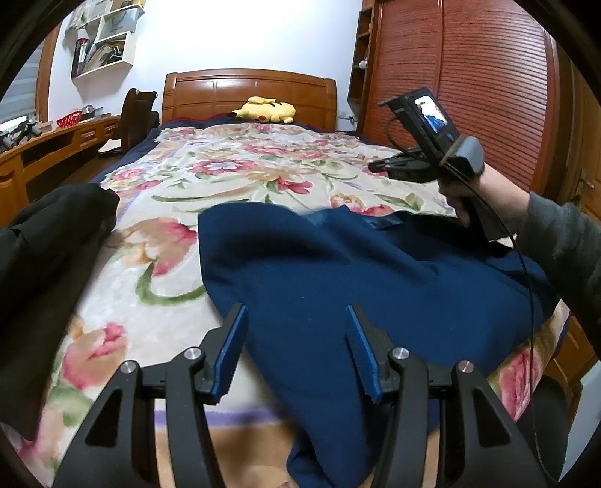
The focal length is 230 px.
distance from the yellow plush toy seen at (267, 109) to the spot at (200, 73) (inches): 27.0
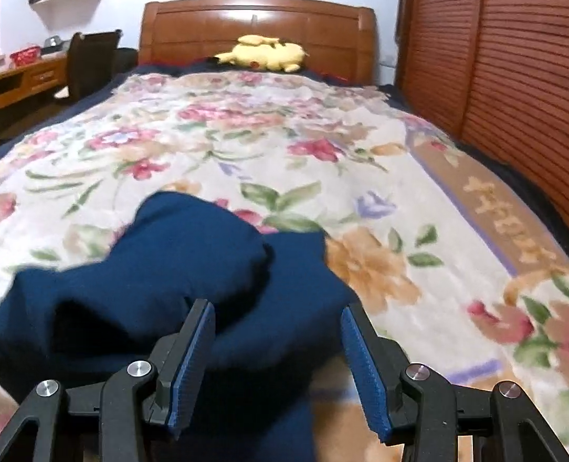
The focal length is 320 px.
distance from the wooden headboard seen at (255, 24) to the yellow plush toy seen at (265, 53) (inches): 12.0
